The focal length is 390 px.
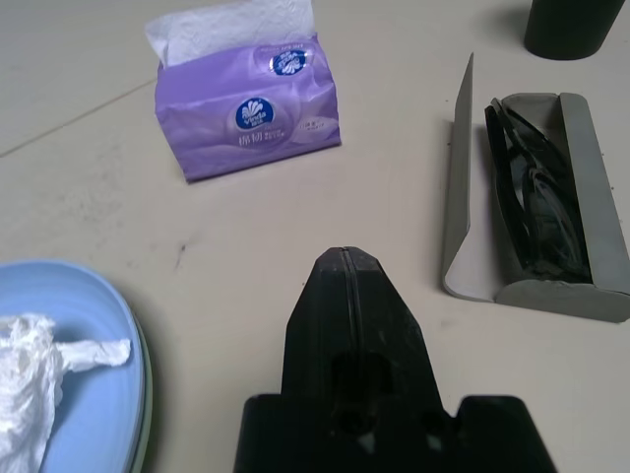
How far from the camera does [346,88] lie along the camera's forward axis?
0.339 meters

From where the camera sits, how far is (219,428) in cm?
17.6

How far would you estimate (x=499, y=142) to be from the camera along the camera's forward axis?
0.760ft

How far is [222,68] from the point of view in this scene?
0.827 ft

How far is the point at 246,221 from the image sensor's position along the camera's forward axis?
0.837 feet

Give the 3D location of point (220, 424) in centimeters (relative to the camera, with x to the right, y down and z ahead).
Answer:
(-4.3, 8.6, 17.7)

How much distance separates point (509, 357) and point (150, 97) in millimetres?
374

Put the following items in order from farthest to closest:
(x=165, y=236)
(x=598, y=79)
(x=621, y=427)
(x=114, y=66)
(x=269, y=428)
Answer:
(x=114, y=66) > (x=598, y=79) > (x=165, y=236) > (x=621, y=427) > (x=269, y=428)

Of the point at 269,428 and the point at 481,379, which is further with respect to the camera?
the point at 481,379

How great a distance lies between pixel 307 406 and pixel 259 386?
136 mm

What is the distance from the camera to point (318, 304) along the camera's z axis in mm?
84

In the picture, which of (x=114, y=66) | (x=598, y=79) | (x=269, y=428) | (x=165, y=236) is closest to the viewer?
(x=269, y=428)

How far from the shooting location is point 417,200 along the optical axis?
0.807 ft

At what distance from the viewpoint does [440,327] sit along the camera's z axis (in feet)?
0.629

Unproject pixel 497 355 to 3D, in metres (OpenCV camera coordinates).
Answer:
(0.085, 0.055, 0.179)

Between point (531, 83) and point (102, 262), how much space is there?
1.134 feet

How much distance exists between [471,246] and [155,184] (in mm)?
226

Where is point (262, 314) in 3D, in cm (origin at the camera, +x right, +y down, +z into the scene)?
(-2.9, 4.2, 21.0)

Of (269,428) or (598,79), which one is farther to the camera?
(598,79)

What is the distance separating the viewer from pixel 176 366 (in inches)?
7.81

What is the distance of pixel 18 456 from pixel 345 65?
0.357 metres

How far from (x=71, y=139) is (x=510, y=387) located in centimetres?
38.8

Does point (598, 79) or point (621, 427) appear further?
point (598, 79)
